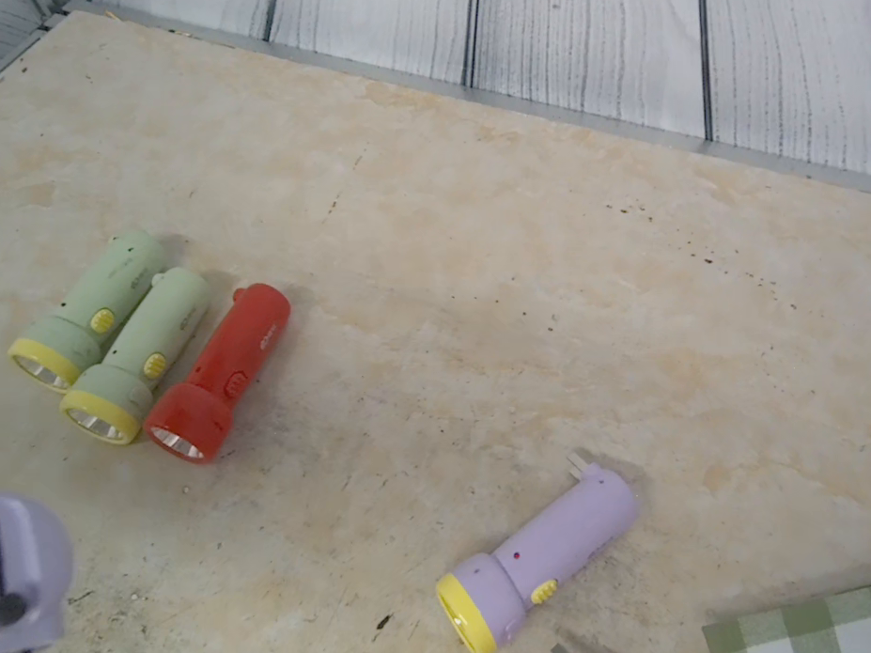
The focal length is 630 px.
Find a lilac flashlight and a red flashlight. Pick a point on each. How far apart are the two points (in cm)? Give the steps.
Lilac flashlight: at (499, 584), depth ≈ 32.5 cm
Red flashlight: at (193, 415), depth ≈ 38.4 cm
Difference across the image ≈ 20.2 cm
Depth difference = 38.4 − 32.5 = 5.9 cm
Straight-line distance = √(difference across the image² + depth difference²) = √(20.2² + 5.9²) = 21.0 cm
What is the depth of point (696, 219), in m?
0.491
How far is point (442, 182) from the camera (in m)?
0.524
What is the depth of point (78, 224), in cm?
51.7
